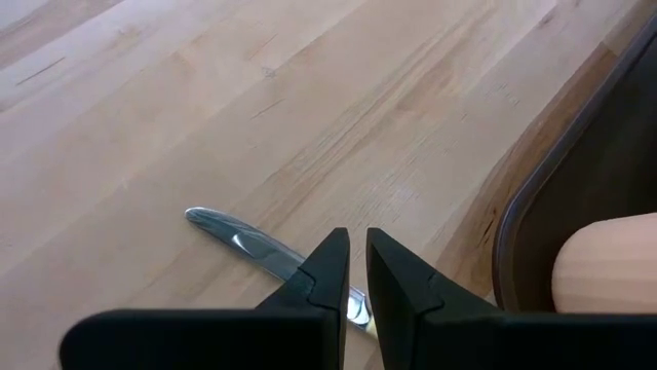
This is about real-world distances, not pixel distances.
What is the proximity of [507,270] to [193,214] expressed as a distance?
0.167 metres

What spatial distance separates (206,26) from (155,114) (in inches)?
2.46

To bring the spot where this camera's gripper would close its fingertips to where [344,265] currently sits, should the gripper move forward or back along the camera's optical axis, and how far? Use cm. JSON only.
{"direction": "back", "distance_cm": 3.0}

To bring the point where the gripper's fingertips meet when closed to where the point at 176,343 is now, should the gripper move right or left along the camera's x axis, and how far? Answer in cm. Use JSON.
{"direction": "left", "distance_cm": 2.7}

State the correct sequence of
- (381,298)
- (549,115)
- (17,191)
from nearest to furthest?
(381,298), (17,191), (549,115)

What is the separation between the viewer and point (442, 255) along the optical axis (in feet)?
0.613

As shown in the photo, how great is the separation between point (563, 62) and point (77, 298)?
32.8 centimetres

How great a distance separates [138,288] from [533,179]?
0.733ft

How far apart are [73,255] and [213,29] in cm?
14.2

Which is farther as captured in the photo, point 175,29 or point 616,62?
point 616,62

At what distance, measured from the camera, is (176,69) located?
0.187 metres

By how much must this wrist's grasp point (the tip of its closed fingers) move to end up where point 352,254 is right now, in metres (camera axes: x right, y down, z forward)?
(0.002, 0.016, 0.069)

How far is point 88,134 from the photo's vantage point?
0.171 m

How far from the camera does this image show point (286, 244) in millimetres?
174

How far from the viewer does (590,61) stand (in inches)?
9.49

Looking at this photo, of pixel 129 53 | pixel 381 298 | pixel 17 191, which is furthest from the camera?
pixel 129 53

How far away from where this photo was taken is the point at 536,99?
224mm

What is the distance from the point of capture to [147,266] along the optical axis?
0.161 meters

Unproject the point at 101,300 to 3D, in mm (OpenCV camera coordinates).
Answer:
(-107, 52, 154)

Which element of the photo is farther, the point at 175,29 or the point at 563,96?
the point at 563,96

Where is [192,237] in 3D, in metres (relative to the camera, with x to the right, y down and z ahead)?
(-0.069, 0.025, 0.167)

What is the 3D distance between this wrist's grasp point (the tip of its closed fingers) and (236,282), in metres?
0.084

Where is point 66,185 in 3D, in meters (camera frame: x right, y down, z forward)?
(-0.131, -0.001, 0.163)

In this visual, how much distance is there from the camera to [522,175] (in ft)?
0.683

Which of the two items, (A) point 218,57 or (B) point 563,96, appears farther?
(B) point 563,96

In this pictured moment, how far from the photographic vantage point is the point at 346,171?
0.189 m

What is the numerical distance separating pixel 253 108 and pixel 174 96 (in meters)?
0.043
